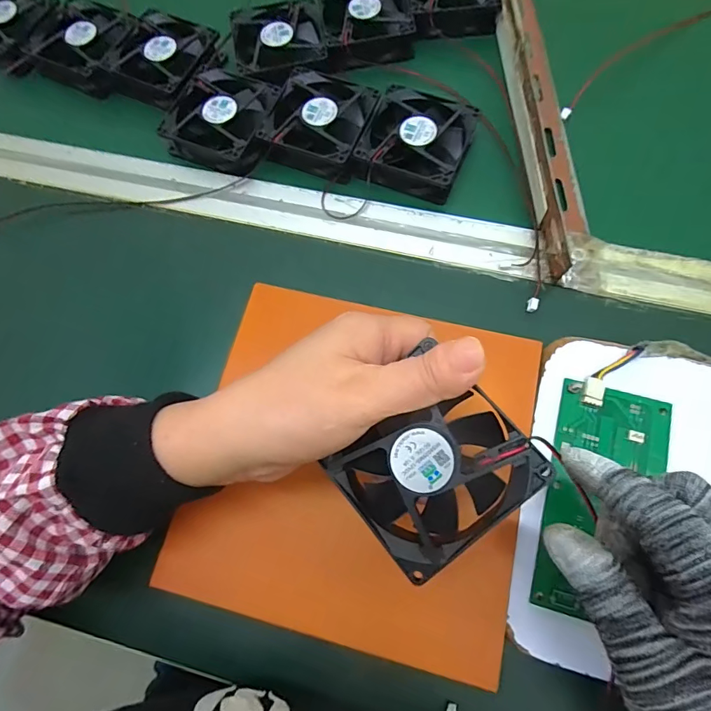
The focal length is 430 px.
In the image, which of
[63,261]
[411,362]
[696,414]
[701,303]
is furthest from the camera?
[63,261]

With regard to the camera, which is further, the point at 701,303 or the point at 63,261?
the point at 63,261

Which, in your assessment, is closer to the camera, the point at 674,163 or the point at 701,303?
the point at 701,303

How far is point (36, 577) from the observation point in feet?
0.632

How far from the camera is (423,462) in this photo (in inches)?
7.59

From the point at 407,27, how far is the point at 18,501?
1.449ft

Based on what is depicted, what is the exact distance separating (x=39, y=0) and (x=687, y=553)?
0.639m

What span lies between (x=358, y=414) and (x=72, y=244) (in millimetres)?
414

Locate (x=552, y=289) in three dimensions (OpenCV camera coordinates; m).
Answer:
(0.145, -0.049, 0.316)

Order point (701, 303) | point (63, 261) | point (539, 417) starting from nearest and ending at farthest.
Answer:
point (539, 417)
point (701, 303)
point (63, 261)

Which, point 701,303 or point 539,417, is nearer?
point 539,417

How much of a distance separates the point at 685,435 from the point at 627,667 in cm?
25.7

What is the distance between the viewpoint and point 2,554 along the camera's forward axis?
18.7 centimetres

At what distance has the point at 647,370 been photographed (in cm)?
37.4

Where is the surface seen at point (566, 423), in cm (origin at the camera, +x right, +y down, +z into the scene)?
(13.3, 4.3, 27.0)

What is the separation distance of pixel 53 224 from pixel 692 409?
1.920 feet

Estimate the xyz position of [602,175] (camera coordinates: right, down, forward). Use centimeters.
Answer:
(29.0, -21.1, 50.5)

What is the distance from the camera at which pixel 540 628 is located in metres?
0.241

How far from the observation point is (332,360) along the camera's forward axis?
18.2cm

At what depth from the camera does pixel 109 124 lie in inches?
17.30

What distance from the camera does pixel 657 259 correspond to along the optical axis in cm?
31.9

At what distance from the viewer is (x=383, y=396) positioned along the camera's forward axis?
0.177m

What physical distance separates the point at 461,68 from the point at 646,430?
1.125 feet
